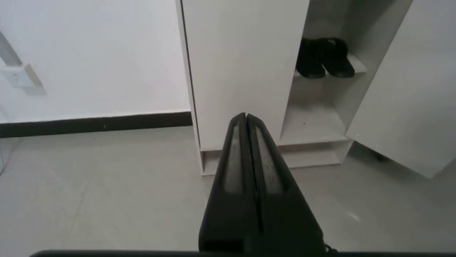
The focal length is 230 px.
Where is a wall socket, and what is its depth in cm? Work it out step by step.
Location: (21, 76)
Endpoints: (20, 66), (22, 87)
Size in the image = sqrt((22 - 20)^2 + (87 - 66)^2) = 21 px
Real size ≈ 7.3 cm
Distance from the camera = focal length * real size / size in the image = 230 * 7.3 / 21 = 80.0 cm
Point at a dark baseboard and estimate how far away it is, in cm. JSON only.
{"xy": [178, 118], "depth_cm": 96.0}
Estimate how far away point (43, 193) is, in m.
0.792
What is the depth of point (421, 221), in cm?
72.1
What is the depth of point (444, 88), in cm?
52.2
